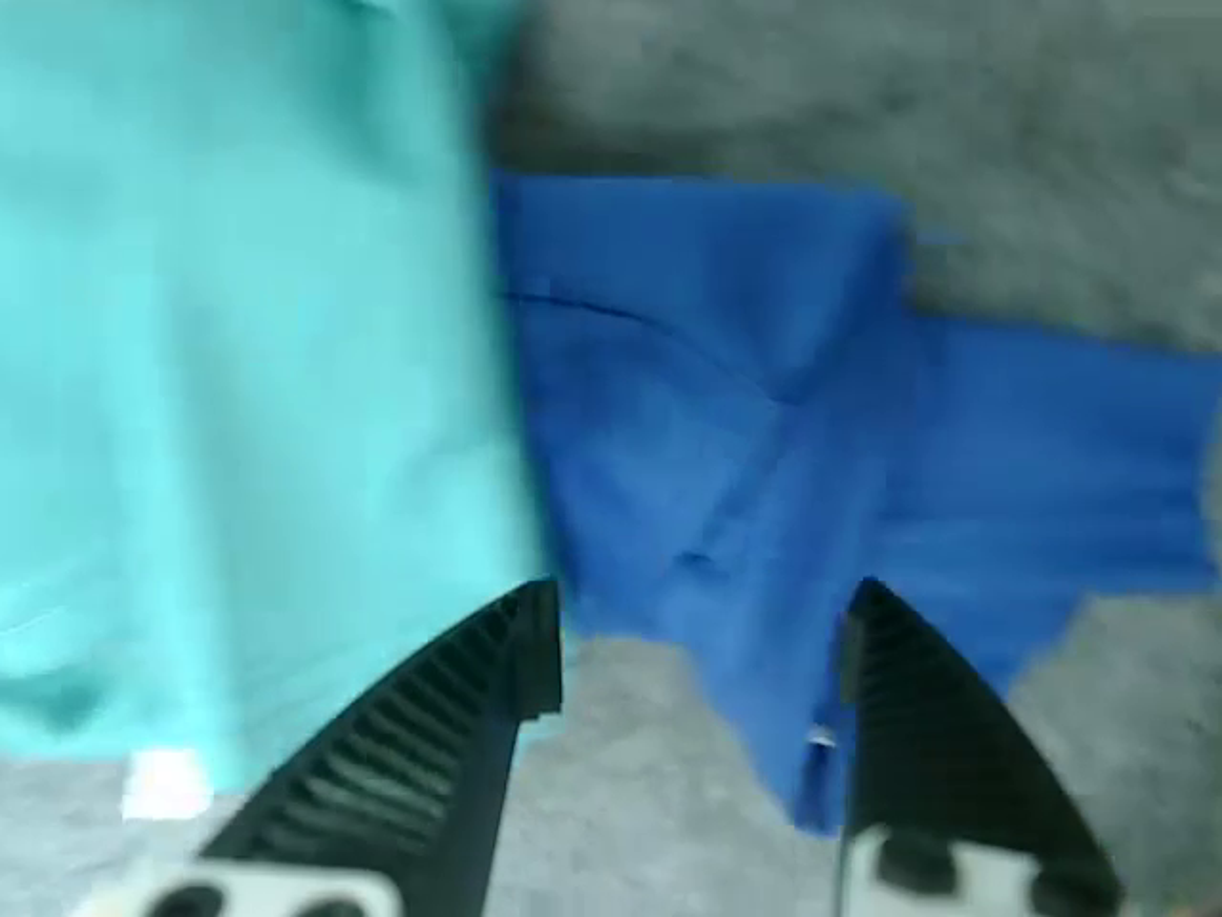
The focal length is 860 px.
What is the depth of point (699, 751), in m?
0.202
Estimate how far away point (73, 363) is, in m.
0.130
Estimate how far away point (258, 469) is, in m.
0.135
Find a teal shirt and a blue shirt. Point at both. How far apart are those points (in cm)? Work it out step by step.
Teal shirt: pixel (228, 384), depth ≈ 13.0 cm
Blue shirt: pixel (766, 440), depth ≈ 14.7 cm
Gap across the image ≈ 8.5 cm
Depth gap = 14.7 − 13.0 = 1.7 cm
Distance = √(gap across the image² + depth gap²) = √(8.5² + 1.7²) = 8.7 cm
